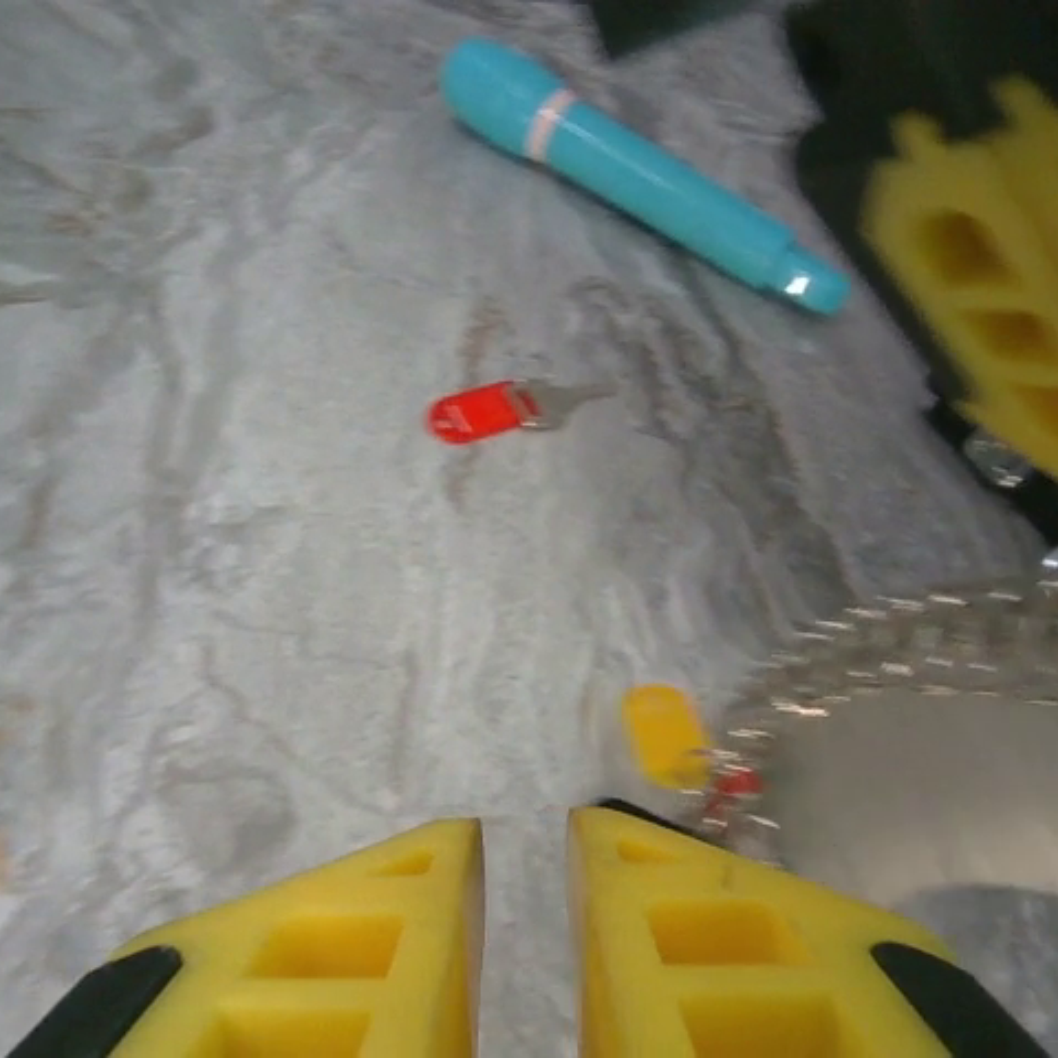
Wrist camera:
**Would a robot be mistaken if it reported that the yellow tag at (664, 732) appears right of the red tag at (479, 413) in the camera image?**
no

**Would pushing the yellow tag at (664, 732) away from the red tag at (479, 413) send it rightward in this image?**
yes

